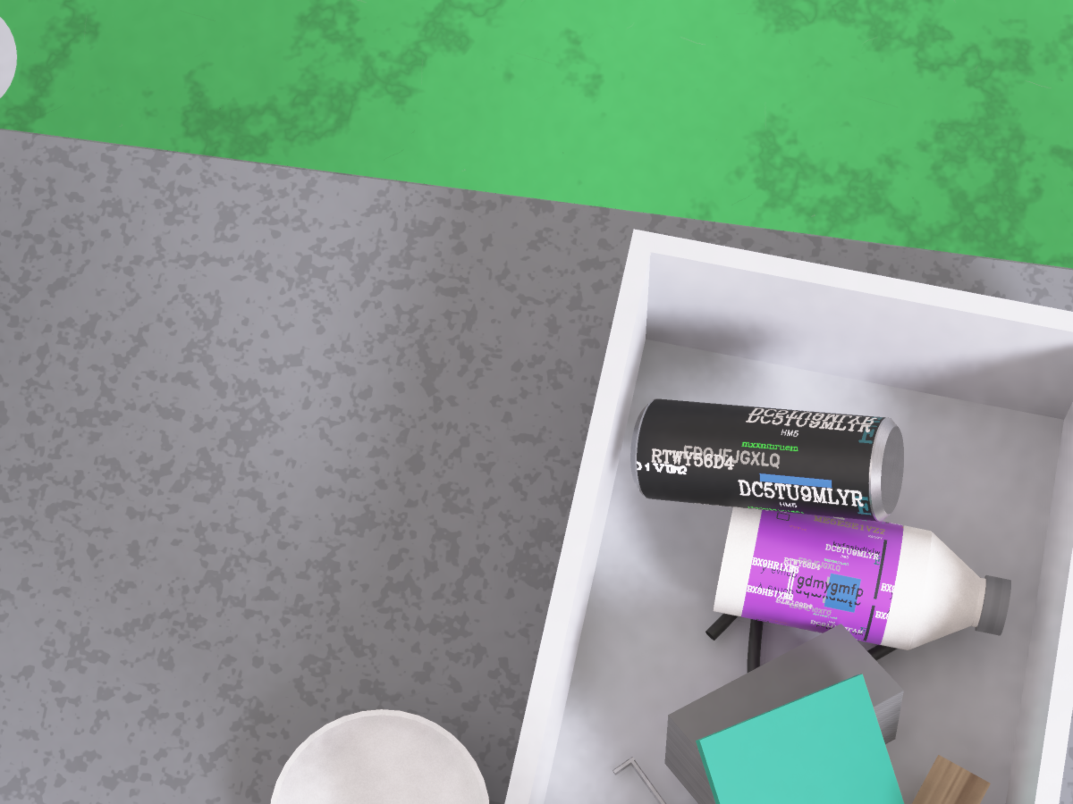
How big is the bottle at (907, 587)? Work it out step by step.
Physical size ≈ 15.1 cm
Endpoints: (724, 551), (1007, 608)
Size in the image = √((1007 - 724)² + (608 - 551)²) = 289 px
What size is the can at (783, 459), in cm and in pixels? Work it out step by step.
Physical size ≈ 14.0 cm
Endpoints: (631, 444), (902, 471)
Size in the image = √((902 - 631)² + (471 - 444)²) = 272 px
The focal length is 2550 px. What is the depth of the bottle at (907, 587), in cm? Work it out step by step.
Depth = focal length × physical size / size in the image = 2550 × 15.1 / 289 = 133.2 cm
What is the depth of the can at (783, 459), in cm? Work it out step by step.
Depth = focal length × physical size / size in the image = 2550 × 14.0 / 272 = 131.2 cm
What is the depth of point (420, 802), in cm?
134.7
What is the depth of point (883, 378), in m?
1.42
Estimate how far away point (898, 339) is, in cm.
136.9
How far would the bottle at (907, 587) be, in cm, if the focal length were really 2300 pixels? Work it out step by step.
Depth = focal length × physical size / size in the image = 2300 × 15.1 / 289 = 120.2 cm
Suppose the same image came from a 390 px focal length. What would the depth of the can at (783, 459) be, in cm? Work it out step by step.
Depth = focal length × physical size / size in the image = 390 × 14.0 / 272 = 20.1 cm
